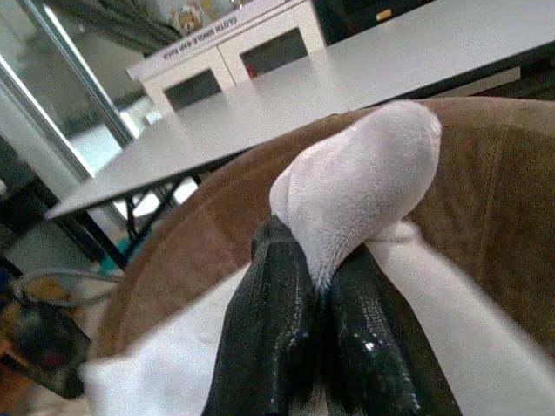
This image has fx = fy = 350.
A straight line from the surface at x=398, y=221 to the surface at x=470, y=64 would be 23 inches long.
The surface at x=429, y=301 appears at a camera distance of 3 inches.
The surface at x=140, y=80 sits 51 inches from the camera.
